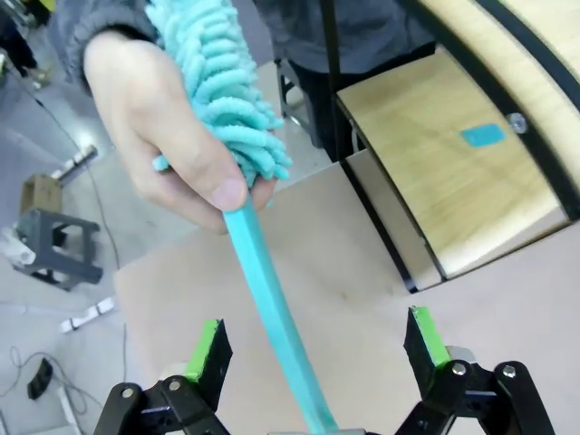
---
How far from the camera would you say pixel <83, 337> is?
about 1393 mm
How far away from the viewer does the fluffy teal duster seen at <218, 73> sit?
about 142 mm
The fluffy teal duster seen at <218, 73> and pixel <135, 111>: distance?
about 43 mm
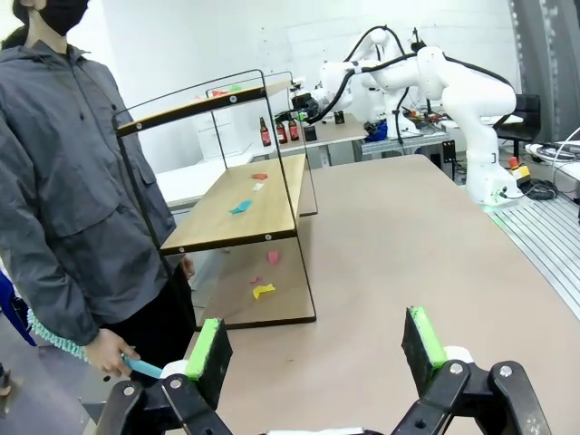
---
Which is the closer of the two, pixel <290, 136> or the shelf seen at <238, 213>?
the shelf seen at <238, 213>
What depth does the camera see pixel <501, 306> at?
about 411 mm
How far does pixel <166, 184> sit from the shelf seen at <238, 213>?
about 1133 mm
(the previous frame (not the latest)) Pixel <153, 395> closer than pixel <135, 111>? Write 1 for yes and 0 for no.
1
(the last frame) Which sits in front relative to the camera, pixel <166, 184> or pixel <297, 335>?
pixel <297, 335>
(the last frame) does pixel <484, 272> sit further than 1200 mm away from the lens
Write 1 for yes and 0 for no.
0
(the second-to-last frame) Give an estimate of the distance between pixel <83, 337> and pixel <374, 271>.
about 1633 mm
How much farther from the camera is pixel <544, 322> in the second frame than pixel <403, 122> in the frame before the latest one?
72 mm
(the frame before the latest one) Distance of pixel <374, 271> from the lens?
about 406 mm
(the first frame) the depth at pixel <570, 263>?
about 352 mm
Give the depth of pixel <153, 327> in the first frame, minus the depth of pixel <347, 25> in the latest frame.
-2241 mm
